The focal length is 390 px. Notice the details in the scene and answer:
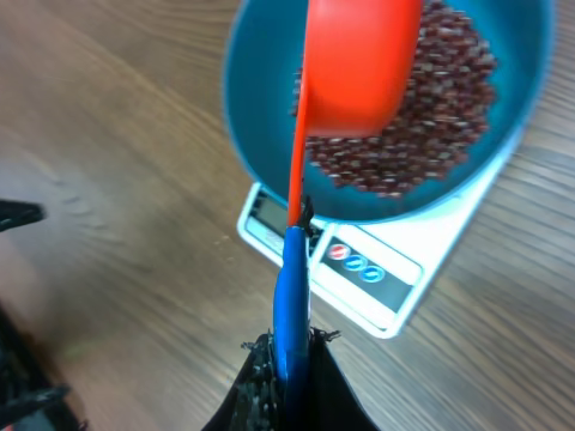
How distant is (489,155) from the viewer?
186 mm

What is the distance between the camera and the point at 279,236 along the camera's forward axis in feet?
1.01

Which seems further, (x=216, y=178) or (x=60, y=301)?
(x=60, y=301)

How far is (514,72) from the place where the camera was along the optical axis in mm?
194

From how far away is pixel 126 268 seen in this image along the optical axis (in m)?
0.41

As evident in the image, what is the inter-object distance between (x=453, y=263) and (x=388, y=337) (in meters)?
0.07

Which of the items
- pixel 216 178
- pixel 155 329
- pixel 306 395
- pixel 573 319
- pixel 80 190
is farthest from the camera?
pixel 80 190

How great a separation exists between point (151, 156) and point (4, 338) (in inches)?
11.92

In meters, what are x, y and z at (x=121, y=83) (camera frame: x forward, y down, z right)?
(0.431, -0.145, -0.182)

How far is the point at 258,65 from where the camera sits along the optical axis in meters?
0.25

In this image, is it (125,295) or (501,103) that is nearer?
(501,103)

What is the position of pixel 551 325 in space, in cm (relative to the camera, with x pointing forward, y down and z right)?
(23.0, 6.7, 16.2)

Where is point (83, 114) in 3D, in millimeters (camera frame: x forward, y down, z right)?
(460, -118, -238)

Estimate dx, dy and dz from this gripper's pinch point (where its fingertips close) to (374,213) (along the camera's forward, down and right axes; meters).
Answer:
(0.109, -0.035, 0.042)

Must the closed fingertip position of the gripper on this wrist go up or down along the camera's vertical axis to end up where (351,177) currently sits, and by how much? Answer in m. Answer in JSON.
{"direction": "up", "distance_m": 0.057}

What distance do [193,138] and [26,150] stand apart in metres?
0.28

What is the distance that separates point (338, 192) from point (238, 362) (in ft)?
0.64

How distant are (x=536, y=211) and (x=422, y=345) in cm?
11.6

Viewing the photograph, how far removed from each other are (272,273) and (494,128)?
19.9 cm

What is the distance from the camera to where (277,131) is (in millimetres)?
249

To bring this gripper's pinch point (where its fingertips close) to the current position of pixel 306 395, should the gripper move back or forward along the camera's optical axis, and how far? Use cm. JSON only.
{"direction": "back", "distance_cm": 2.5}

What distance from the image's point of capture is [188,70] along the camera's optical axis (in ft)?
1.26

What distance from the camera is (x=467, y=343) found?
25.2cm

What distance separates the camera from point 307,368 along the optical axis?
73mm

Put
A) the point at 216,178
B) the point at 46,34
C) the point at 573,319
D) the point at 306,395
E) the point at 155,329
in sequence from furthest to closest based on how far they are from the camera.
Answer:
the point at 46,34, the point at 155,329, the point at 216,178, the point at 573,319, the point at 306,395

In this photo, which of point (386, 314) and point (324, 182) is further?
point (386, 314)

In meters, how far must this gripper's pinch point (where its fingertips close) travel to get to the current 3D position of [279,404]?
0.03
